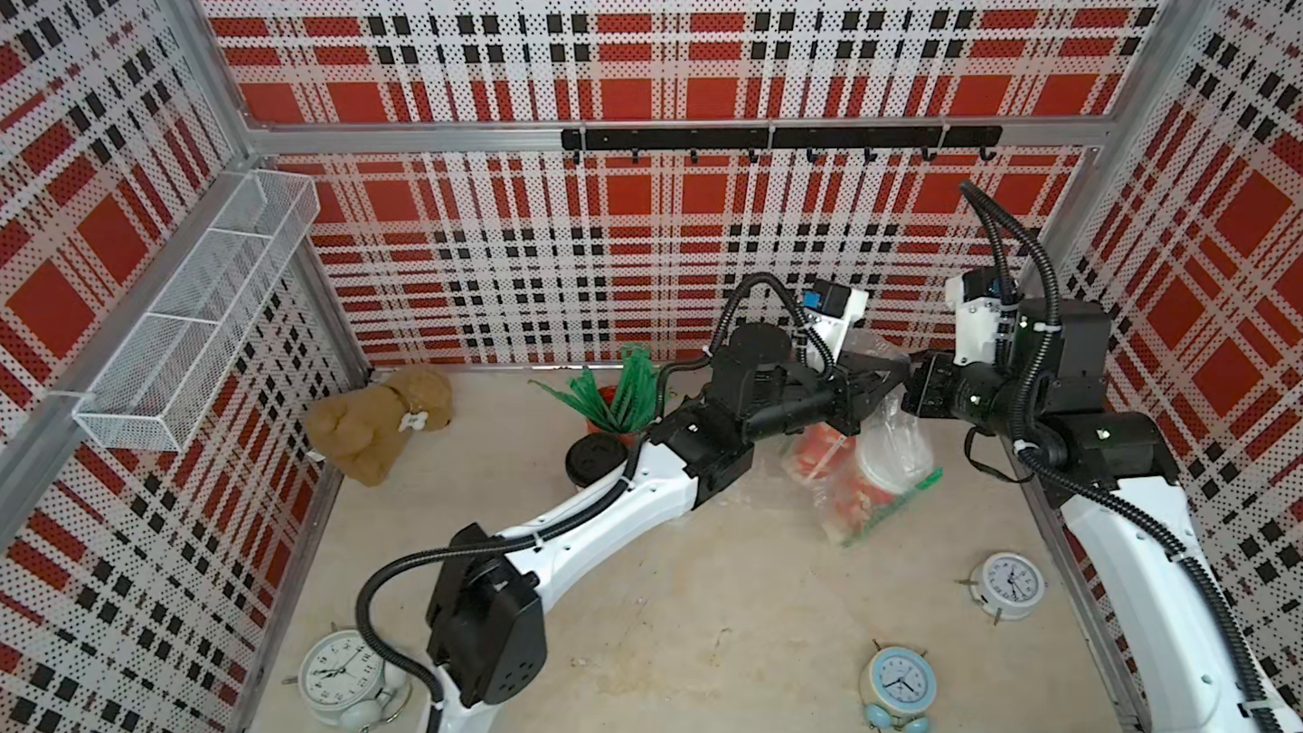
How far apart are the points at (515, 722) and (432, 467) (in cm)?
43.7
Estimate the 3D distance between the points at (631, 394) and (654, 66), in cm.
43.8
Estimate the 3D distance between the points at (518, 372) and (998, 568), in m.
0.873
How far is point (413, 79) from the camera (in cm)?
86.5
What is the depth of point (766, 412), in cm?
62.4
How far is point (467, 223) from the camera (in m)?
1.044
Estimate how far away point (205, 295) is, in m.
0.795
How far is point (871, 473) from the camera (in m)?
0.745
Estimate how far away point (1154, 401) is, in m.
0.870
